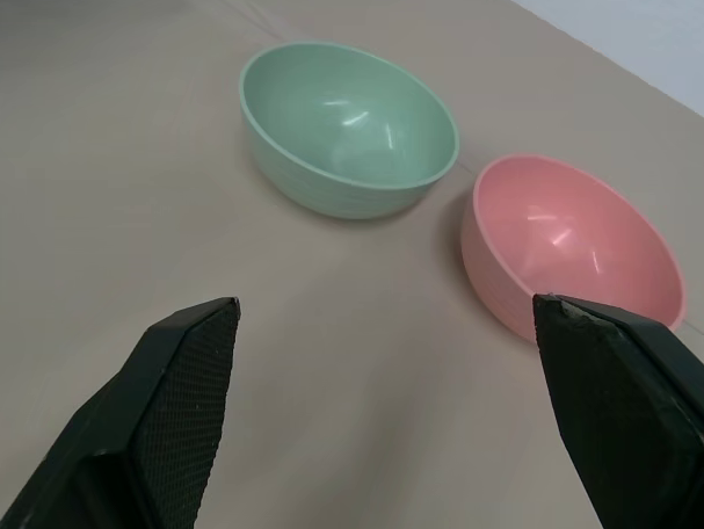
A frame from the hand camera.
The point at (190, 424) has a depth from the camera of 0.073 meters.
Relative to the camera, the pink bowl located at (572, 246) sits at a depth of 0.309 meters.
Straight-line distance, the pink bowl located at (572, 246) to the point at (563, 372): 0.250 meters.
